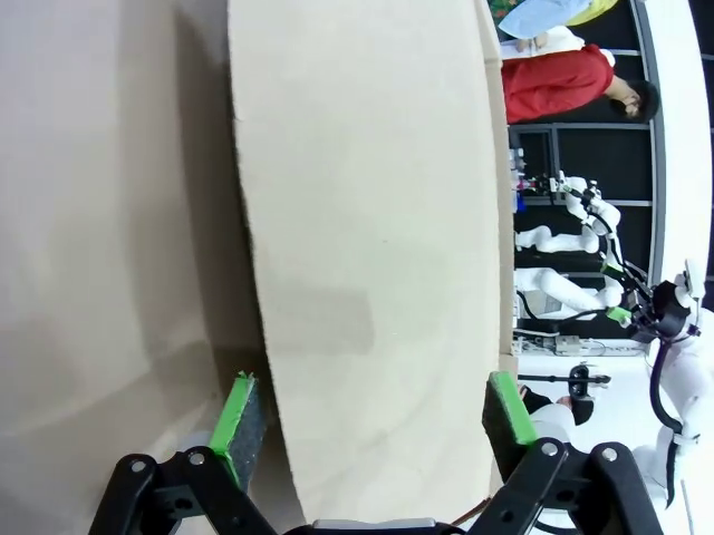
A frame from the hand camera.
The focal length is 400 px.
<question>State how much farther from the camera point column 576, row 157 is than point column 307, row 166. Tell me briefly.</question>
<answer>377.8 centimetres more distance.</answer>
<question>State how much farther from the camera point column 688, row 358 is than point column 152, row 275. Tell me briefly.</question>
<answer>41.4 centimetres more distance.</answer>
<question>State how much farther from the camera point column 447, row 106 is than point column 136, row 109. Tell me briefly.</question>
<answer>5.2 centimetres more distance.</answer>
